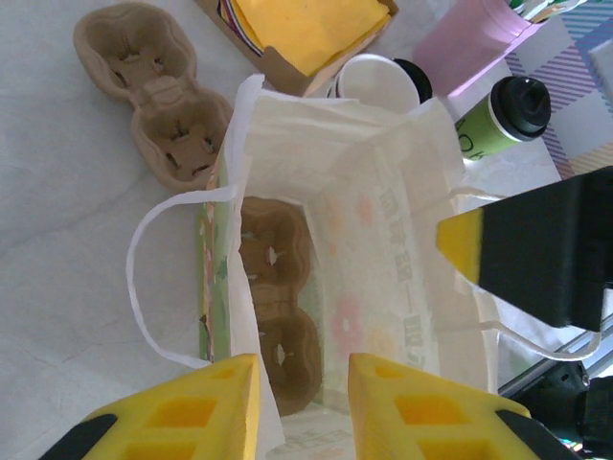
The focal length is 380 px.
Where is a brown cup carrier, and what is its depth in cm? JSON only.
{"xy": [278, 287], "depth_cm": 38.2}
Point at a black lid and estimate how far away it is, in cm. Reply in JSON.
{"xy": [512, 110], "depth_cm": 46.3}
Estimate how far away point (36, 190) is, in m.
0.37
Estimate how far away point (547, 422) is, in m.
0.47
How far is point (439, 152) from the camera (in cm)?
25.6
